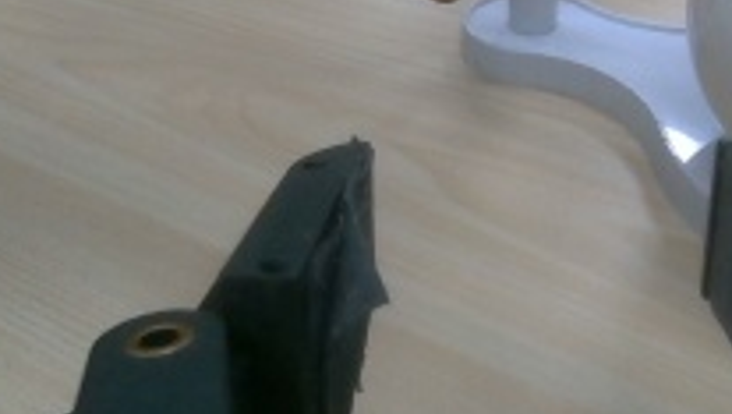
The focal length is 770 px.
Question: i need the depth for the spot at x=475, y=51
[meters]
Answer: approximately 0.305 m

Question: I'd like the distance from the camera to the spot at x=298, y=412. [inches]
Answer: approximately 3.1 in

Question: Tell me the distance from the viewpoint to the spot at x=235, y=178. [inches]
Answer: approximately 10.5 in

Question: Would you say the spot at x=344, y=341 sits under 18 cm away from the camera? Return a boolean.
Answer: true

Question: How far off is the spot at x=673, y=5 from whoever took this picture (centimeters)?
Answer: approximately 34.3 cm

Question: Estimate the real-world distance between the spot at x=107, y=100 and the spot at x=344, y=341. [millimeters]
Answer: approximately 249 mm

